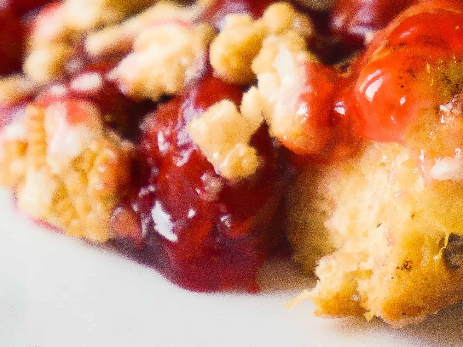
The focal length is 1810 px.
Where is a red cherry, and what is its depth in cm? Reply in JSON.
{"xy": [199, 201], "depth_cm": 20.2}
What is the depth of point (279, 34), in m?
0.210
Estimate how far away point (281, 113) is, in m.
0.200
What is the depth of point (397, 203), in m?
0.194
